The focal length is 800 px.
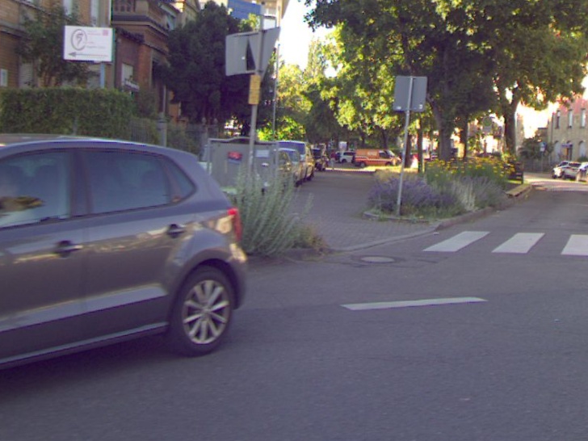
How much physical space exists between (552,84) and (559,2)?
10856 millimetres

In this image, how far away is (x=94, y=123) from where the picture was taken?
1803cm

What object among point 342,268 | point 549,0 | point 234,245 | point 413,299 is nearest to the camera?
point 234,245

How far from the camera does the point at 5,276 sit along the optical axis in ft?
14.2

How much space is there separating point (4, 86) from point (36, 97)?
2.51 metres

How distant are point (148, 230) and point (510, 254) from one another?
7904 mm

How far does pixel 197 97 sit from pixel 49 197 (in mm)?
27635

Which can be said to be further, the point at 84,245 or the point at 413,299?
the point at 413,299

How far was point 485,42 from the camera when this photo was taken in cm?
2452

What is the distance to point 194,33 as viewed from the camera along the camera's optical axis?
3210cm

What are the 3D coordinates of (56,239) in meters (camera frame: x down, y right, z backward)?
(0.10, -1.38, -4.68)

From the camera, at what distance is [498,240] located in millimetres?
14342

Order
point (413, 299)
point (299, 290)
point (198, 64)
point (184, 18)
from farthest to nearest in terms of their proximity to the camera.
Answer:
point (184, 18) → point (198, 64) → point (299, 290) → point (413, 299)

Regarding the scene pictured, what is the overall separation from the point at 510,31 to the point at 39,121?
18.7 metres

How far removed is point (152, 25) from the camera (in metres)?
31.4

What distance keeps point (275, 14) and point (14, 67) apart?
59.9 meters

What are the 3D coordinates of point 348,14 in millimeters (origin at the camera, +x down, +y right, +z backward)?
(-6398, 1750, -25267)

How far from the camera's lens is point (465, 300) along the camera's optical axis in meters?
8.16

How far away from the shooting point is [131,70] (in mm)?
30672

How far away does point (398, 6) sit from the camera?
82.7 ft

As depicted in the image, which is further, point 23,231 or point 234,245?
point 234,245

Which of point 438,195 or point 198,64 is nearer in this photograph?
point 438,195

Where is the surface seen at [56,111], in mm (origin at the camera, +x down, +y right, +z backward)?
(-2420, -5476, -18266)
